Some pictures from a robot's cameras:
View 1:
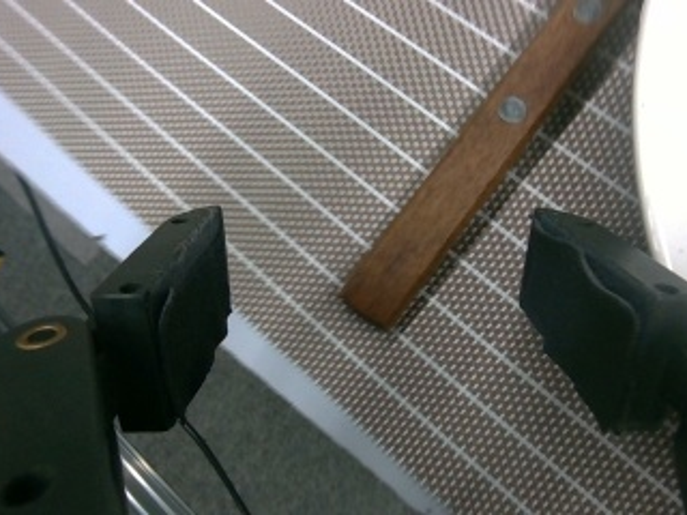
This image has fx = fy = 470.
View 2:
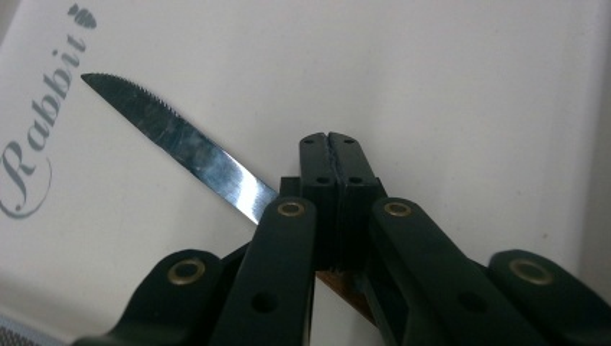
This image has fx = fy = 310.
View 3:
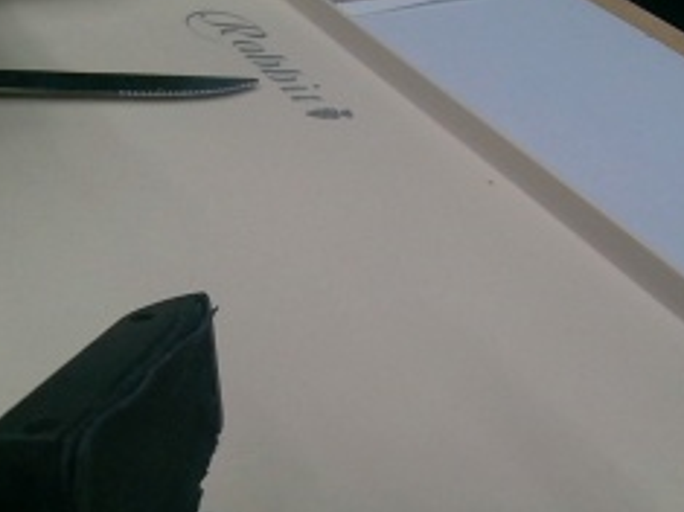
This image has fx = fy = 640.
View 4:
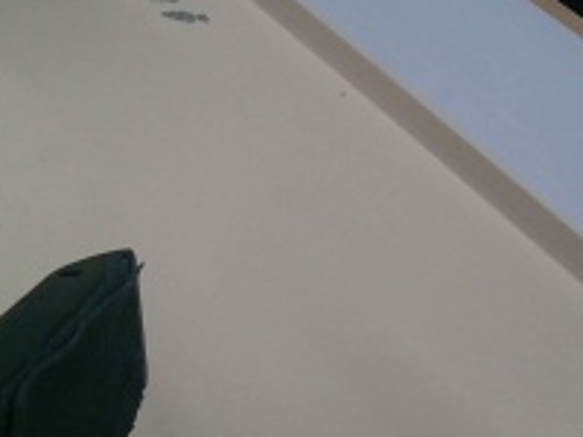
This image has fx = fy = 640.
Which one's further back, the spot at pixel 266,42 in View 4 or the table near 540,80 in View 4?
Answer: table near 540,80 in View 4
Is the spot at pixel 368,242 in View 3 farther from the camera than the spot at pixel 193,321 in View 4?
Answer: yep
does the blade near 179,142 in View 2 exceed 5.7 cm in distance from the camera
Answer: yep
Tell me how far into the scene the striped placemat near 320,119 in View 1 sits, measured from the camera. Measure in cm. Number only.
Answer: 13.2
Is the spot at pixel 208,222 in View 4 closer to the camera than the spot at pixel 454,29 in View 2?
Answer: nope
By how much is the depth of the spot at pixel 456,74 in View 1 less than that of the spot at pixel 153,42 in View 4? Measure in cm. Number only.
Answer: 13.3
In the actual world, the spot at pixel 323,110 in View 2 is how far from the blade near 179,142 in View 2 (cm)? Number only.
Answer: 5.9
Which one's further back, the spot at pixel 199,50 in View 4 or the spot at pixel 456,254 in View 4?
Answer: spot at pixel 199,50 in View 4
